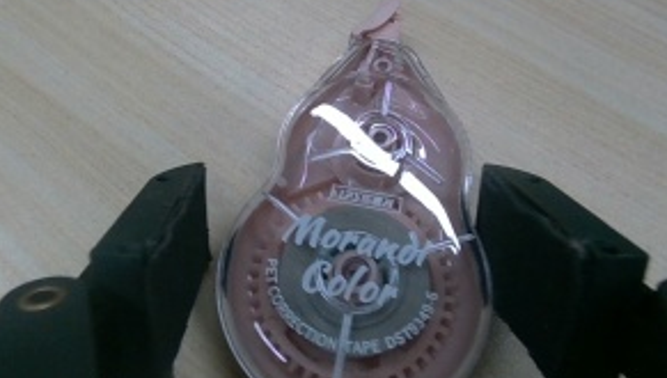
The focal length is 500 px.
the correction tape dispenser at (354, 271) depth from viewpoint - 8 centimetres
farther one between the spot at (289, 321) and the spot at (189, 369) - the spot at (189, 369)
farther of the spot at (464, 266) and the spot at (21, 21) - the spot at (21, 21)
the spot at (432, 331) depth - 8 centimetres
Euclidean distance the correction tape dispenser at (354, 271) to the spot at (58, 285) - 4 centimetres
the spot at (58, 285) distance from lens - 6 centimetres
